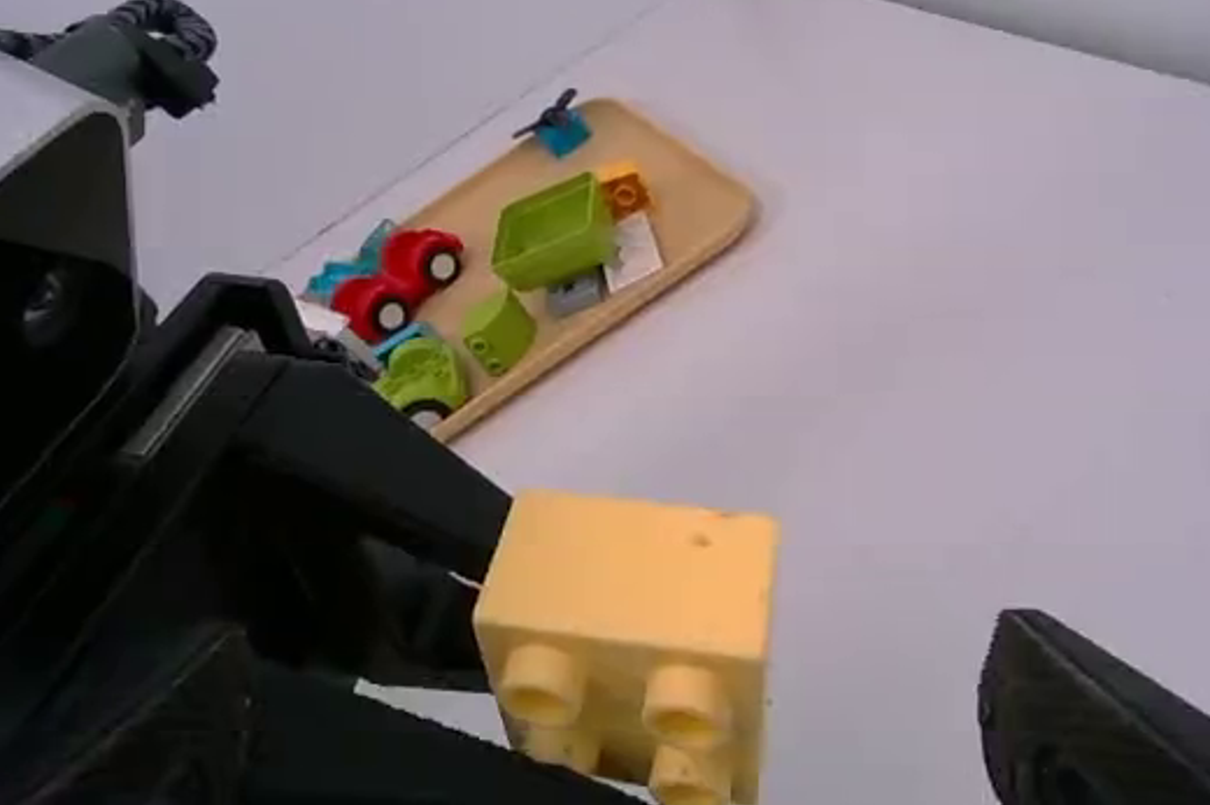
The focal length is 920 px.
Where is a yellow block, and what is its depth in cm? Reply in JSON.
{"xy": [627, 587], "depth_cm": 10.3}
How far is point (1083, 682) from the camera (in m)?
0.075
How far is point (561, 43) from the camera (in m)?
0.810
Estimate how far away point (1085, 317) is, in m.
0.354
